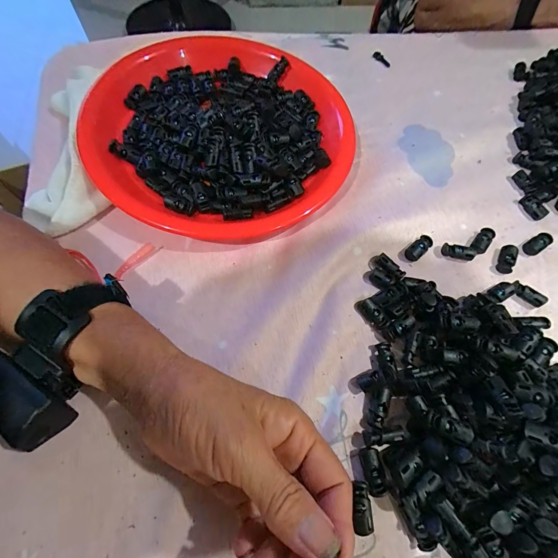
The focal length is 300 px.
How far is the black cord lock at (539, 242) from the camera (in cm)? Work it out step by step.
Endpoints: (523, 253), (551, 235)
Physical span ≈ 3.1 cm
Span in pixels = √((551 - 523)² + (253 - 235)²) = 33 px
Distance = focal length · physical span / span in pixels = 300 · 3.1 / 33 = 28.2 cm
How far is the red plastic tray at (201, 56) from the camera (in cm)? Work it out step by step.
Endpoints: (77, 138), (356, 138)
Physical span ≈ 28.6 cm
Span in pixels = 356 - 77 = 279 px
Distance = focal length · physical span / span in pixels = 300 · 28.6 / 279 = 30.8 cm
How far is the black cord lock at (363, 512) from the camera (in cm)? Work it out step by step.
Endpoints: (357, 480), (364, 537)
Physical span ≈ 3.7 cm
Span in pixels = √((364 - 357)² + (537 - 480)²) = 57 px
Distance = focal length · physical span / span in pixels = 300 · 3.7 / 57 = 19.5 cm
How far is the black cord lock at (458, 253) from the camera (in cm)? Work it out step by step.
Endpoints: (440, 249), (476, 255)
Physical span ≈ 3.3 cm
Span in pixels = √((476 - 440)² + (255 - 249)²) = 36 px
Distance = focal length · physical span / span in pixels = 300 · 3.3 / 36 = 27.5 cm
